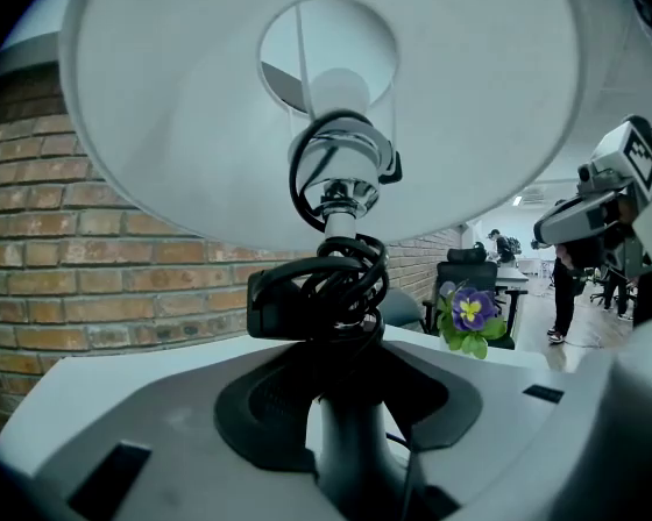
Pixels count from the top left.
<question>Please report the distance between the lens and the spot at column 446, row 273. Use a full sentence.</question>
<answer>The spot at column 446, row 273 is at a depth of 1.303 metres.</answer>
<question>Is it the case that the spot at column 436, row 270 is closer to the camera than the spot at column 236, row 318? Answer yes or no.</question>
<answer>No</answer>
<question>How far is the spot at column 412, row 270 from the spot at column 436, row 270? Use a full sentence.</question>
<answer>The distance from the spot at column 412, row 270 to the spot at column 436, row 270 is 0.555 metres.</answer>
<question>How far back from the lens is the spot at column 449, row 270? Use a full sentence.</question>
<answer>In this image, the depth of the spot at column 449, row 270 is roughly 1.294 metres.</answer>
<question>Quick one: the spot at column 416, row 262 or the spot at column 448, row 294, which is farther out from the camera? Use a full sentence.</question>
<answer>Of the spot at column 448, row 294 and the spot at column 416, row 262, the one with the larger depth is the spot at column 416, row 262.</answer>
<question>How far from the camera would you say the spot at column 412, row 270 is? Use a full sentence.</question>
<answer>Relative to the camera, the spot at column 412, row 270 sits at a depth of 1.070 metres.</answer>
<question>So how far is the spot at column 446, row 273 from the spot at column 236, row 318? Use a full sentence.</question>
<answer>Measured in 3D, the distance from the spot at column 446, row 273 to the spot at column 236, row 318 is 1.533 metres.</answer>
